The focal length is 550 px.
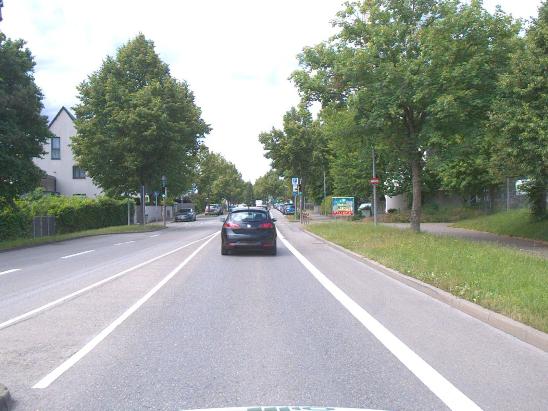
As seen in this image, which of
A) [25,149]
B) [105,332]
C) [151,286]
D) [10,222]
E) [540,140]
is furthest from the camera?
[10,222]

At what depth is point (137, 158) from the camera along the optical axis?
35984 millimetres

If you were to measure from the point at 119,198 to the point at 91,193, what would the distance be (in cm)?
1588

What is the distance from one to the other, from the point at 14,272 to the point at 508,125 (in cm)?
1632

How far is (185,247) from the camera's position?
19.5m

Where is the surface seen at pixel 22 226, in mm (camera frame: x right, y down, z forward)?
(-16598, 1305, 36224)

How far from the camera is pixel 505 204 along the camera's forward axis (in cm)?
3457

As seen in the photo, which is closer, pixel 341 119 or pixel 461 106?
pixel 461 106

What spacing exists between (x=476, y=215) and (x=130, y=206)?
999 inches

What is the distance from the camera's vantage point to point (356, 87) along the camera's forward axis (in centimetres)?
2305

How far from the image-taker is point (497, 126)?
69.8ft

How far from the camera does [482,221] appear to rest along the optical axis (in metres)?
33.8

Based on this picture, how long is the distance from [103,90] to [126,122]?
3.44 m

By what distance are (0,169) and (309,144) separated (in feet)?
107

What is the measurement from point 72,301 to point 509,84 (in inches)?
650

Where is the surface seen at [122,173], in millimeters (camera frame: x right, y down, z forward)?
(-10236, -2025, 37038)

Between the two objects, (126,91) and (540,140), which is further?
(126,91)

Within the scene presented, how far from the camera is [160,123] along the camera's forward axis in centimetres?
3546

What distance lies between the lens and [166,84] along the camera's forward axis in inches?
1473

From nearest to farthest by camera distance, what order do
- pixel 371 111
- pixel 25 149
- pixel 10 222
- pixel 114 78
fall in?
pixel 371 111 → pixel 25 149 → pixel 10 222 → pixel 114 78

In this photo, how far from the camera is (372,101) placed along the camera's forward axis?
72.6 ft

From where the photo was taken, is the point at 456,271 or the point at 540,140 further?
the point at 540,140

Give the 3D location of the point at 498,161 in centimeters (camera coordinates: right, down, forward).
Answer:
(1126, -212, 2801)
